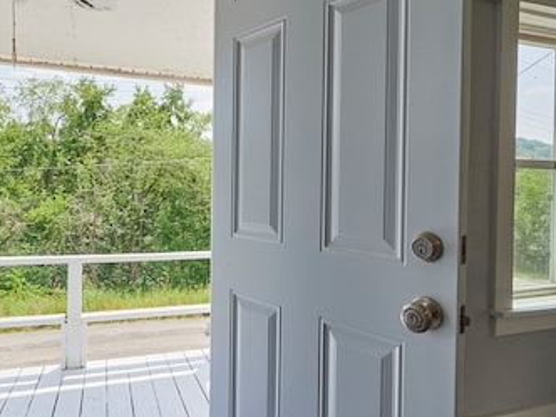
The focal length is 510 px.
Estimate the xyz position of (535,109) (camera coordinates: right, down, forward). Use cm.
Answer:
(122, -48, 257)

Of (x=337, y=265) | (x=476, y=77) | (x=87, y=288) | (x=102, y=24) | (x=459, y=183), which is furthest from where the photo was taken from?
(x=87, y=288)

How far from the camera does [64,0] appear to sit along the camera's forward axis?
2926 mm

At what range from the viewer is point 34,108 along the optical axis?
5702 millimetres

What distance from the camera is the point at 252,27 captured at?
154 centimetres

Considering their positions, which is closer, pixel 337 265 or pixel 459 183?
pixel 459 183

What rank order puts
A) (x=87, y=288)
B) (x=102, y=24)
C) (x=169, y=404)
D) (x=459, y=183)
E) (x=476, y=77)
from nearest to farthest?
(x=459, y=183)
(x=476, y=77)
(x=169, y=404)
(x=102, y=24)
(x=87, y=288)

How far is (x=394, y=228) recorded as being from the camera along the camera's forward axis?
114 cm

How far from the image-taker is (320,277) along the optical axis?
1.32m

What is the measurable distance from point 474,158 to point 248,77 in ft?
3.79

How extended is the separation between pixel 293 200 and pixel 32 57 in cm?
345

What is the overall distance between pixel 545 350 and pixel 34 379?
2.81 meters

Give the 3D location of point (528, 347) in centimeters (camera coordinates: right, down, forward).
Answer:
(111, 62, 244)

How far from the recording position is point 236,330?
1.63 metres

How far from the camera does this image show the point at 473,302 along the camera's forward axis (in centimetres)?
228

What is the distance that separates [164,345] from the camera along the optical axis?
4.38 metres

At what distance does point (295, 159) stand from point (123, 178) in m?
5.17

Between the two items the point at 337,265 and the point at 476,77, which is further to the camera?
the point at 476,77

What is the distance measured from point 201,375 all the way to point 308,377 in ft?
6.84

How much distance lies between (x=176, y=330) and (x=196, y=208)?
6.67ft

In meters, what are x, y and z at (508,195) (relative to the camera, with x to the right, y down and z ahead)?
(0.97, -0.06, 2.29)

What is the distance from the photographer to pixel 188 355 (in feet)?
11.9

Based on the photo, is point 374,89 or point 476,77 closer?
point 374,89
